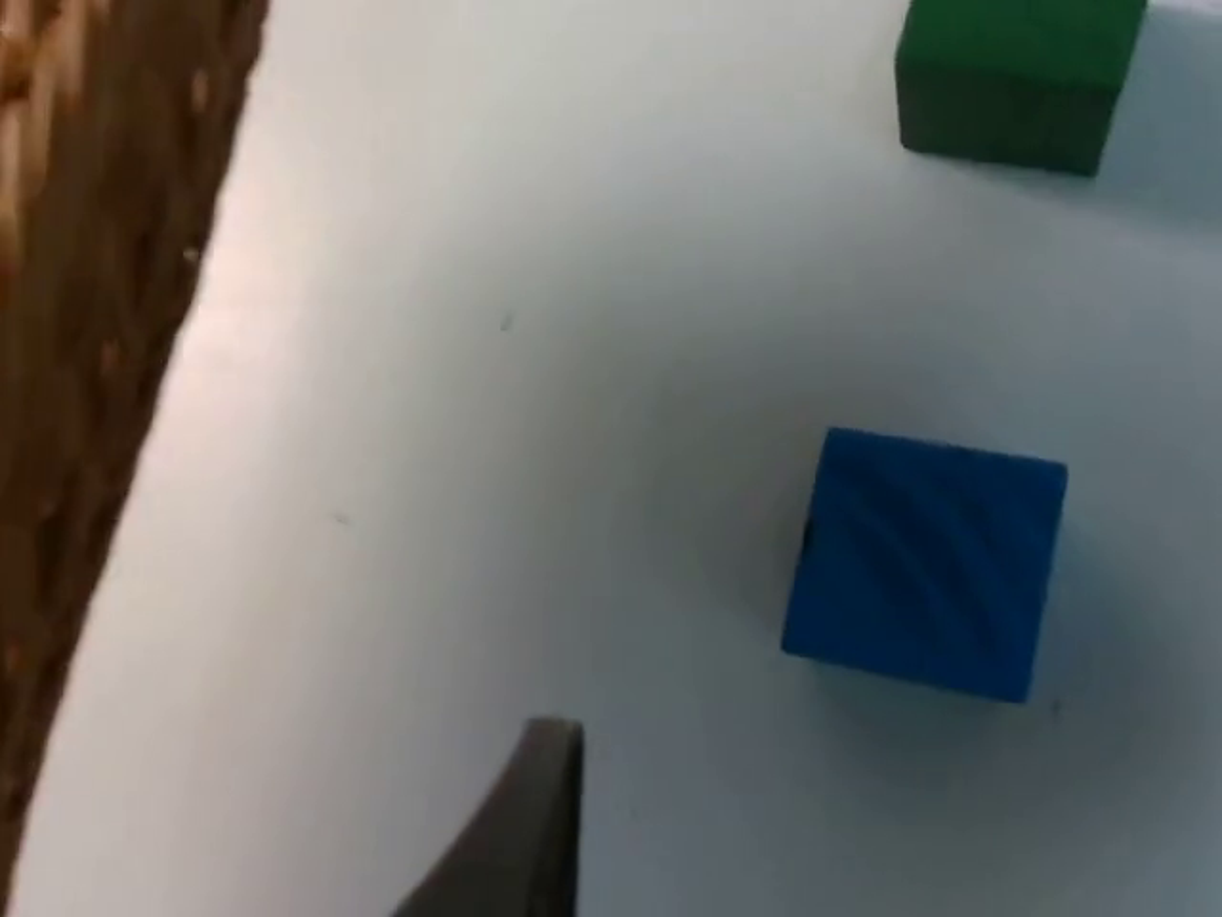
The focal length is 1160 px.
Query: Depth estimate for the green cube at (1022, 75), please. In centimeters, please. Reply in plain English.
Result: The green cube at (1022, 75) has a depth from the camera of 25.6 centimetres.
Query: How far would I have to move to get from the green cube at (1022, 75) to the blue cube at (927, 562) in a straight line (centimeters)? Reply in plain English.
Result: A straight line from the green cube at (1022, 75) to the blue cube at (927, 562) would be 11.0 centimetres long.
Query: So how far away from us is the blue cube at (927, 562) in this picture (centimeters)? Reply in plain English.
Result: The distance from the camera to the blue cube at (927, 562) is 23.7 centimetres.
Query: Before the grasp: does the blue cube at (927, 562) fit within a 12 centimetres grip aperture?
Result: yes
